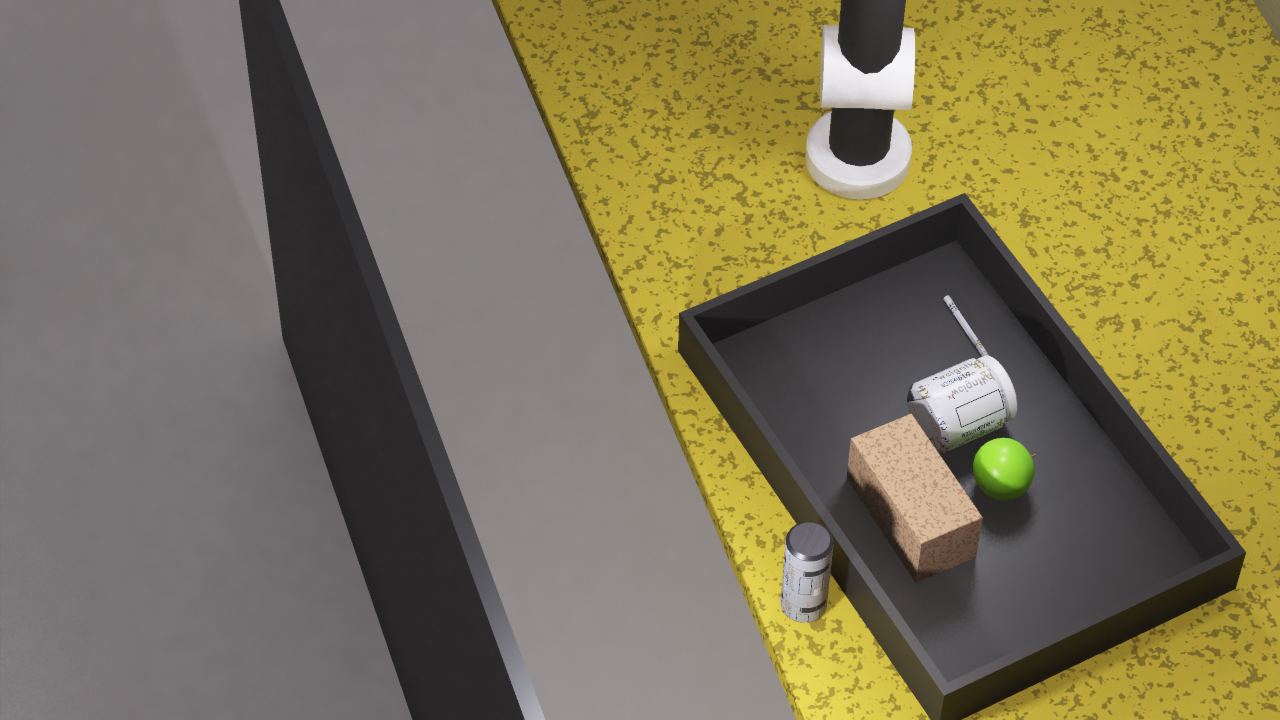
How far is it from the can seen at <806, 571> over to the jar seen at <963, 402>? Measure in m. Roughly is fine. Just the number.
0.3
Estimate depth: the jar seen at <963, 402>. Measure in m. Roughly is fine. Just the number.
3.7
Range to the spot at pixel <105, 478>? Measure in m. Roughly is fine. Just the number.
4.6
Please tell me the depth of the box seen at <914, 498> as seen from the camera. Measure in m. Roughly is fine. Just the number.
3.6
From the pencil seen at <965, 326>, how far is the spot at pixel <811, 252>? Measure in m. Roughly is fine. Just the number.
0.2
Depth to the pencil seen at <965, 326>, please. Measure in m. Roughly is fine. Just the number.
3.9
Find the depth of the spot at pixel <808, 386>. Measure in m. Roughly is fine. Just the number.
3.8
Calculate the distance from the spot at pixel <808, 386> to the spot at pixel <1134, 533>. Measure in m. Roughly is fine. Just the number.
0.4
